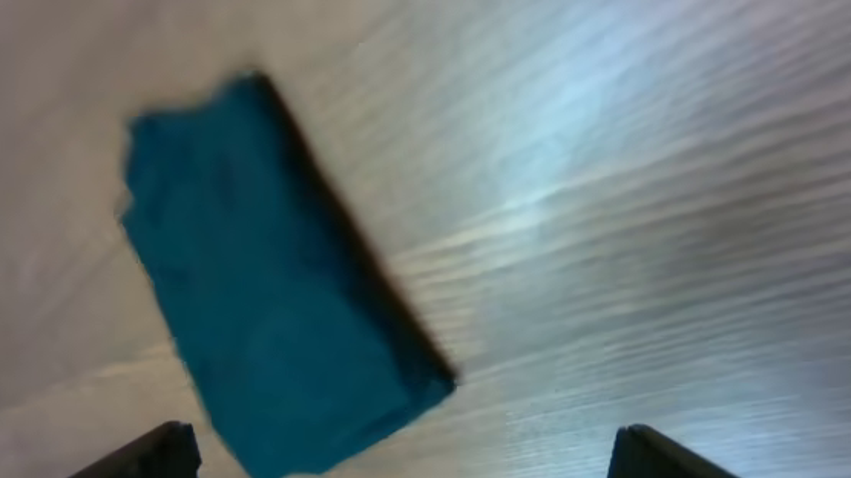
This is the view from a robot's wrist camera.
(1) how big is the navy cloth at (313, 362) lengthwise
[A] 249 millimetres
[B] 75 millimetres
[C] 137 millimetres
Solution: [A]
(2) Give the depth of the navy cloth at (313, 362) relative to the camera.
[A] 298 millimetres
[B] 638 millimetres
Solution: [A]
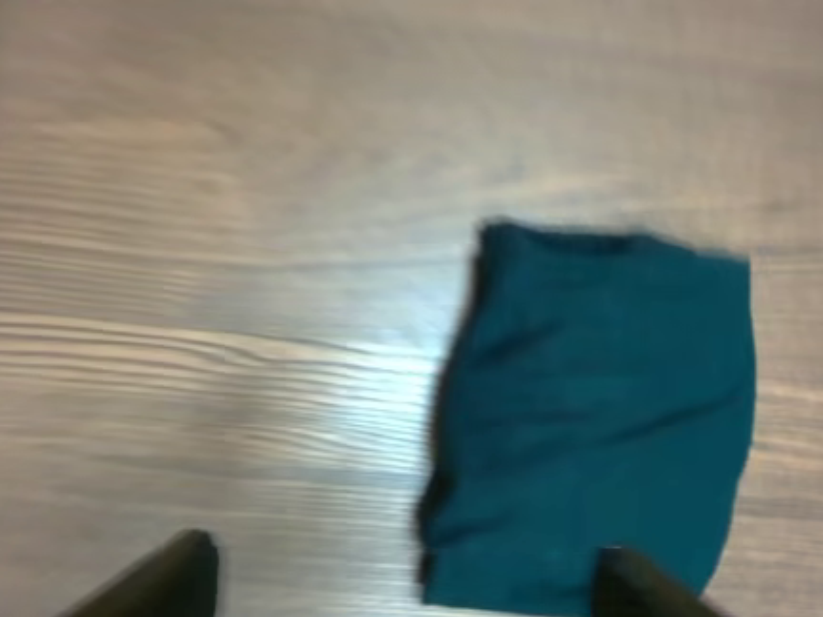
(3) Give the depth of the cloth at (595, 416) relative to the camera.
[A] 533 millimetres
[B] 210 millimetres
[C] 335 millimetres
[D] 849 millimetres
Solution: [C]
